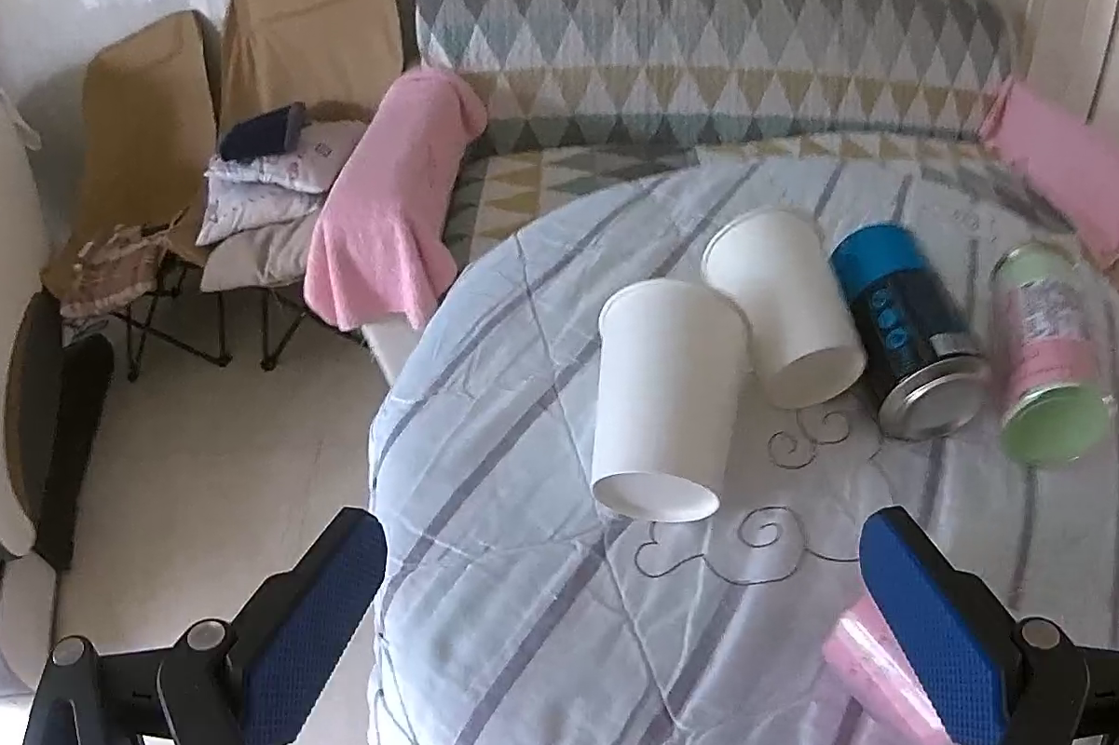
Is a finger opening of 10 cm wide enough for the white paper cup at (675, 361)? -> yes
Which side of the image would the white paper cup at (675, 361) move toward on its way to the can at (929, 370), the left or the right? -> right
